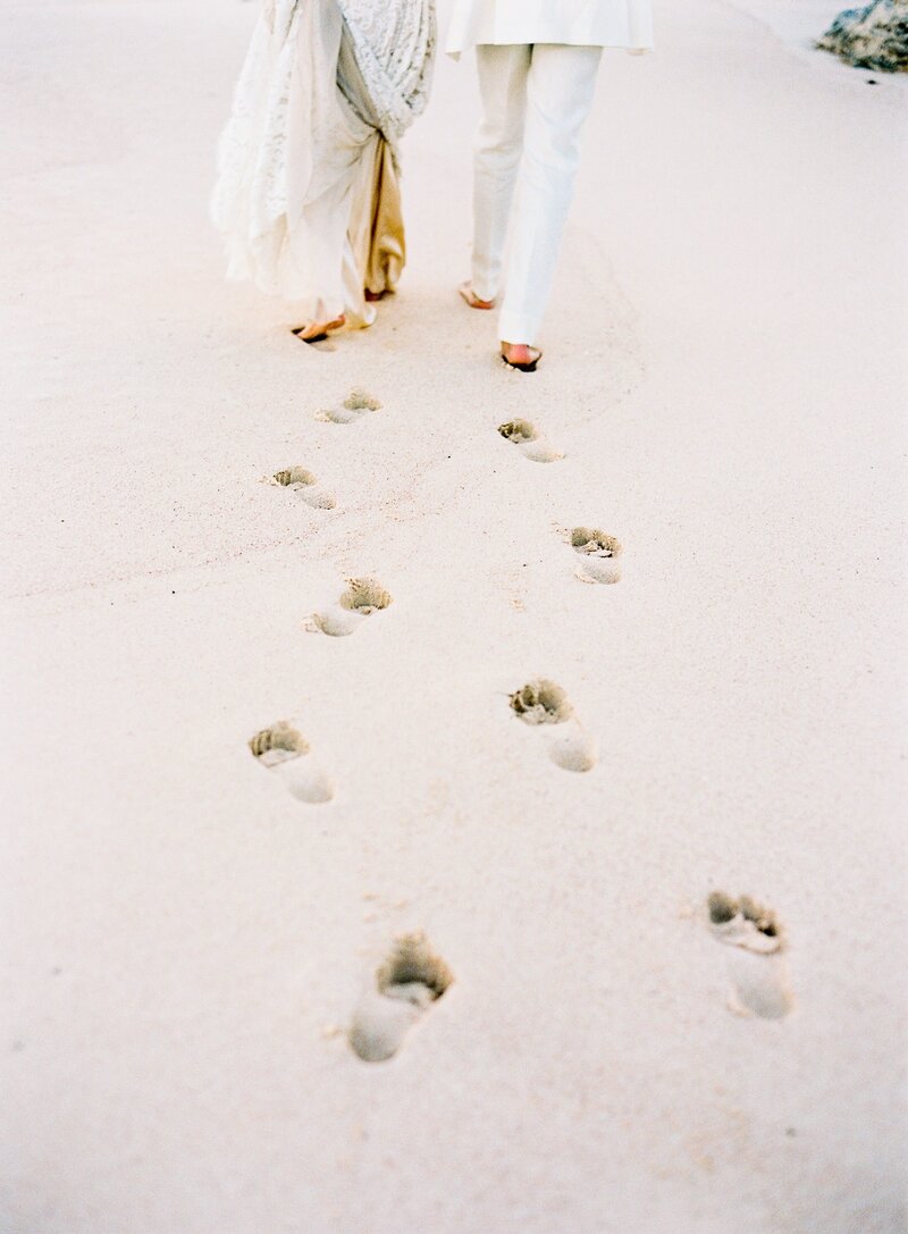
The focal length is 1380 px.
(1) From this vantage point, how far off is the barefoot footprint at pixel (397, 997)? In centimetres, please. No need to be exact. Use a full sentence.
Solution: The range from the camera to the barefoot footprint at pixel (397, 997) is 198 cm.
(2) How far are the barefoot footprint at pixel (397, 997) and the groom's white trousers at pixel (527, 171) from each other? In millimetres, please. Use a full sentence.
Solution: Going straight from the barefoot footprint at pixel (397, 997) to the groom's white trousers at pixel (527, 171) covers 2061 mm.
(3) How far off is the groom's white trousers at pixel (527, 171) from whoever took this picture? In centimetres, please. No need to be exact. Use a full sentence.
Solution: From the viewpoint of this photo, the groom's white trousers at pixel (527, 171) is 326 cm away.
